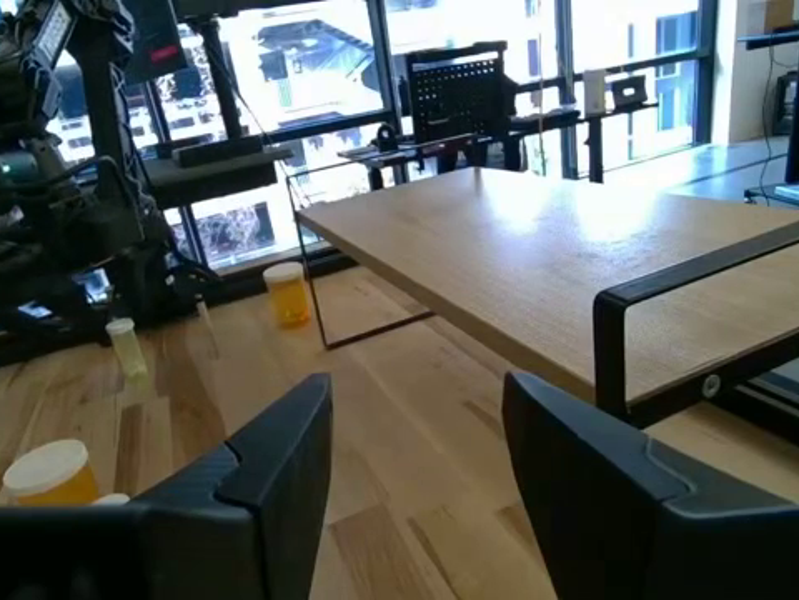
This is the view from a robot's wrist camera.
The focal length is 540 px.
Could you tell me how far to the left or right the cap at (55, 460) is from the fingers (m)?
Maybe 0.207 m left.

The cap at (55, 460): how far in front of the fingers, along the direction the hand points (m)?
About 0.178 m, forward only.

On the wrist camera, does the arm need to shift up or down to be pointed dead at the cap at (55, 460)?
Go down to aim at the cap at (55, 460).

